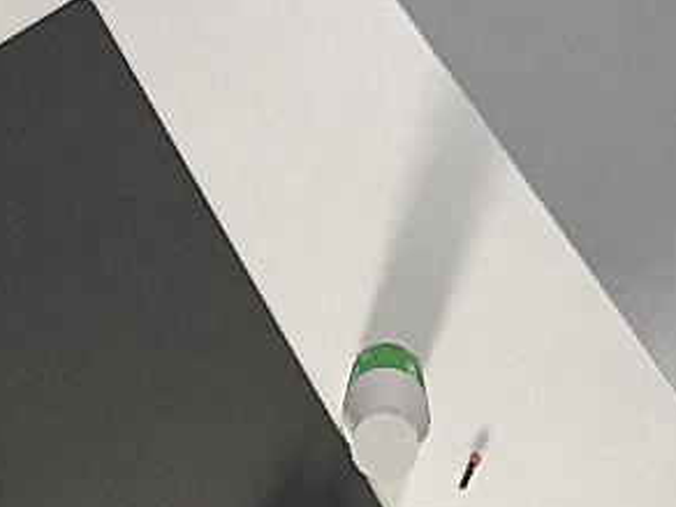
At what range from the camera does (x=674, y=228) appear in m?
1.004

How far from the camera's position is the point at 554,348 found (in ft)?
1.366

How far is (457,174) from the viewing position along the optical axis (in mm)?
415

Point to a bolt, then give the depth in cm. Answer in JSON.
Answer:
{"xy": [471, 468], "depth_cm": 41.9}

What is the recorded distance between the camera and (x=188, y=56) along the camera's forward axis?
0.425 meters

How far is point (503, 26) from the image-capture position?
100.8cm

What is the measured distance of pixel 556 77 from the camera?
1.006 m

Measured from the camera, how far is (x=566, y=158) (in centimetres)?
101.2

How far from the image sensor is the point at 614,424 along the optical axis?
416 mm

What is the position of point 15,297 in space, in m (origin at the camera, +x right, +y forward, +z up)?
(-0.213, 0.443, -0.029)

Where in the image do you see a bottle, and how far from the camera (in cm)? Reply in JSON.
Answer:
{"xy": [385, 403], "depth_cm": 30.7}
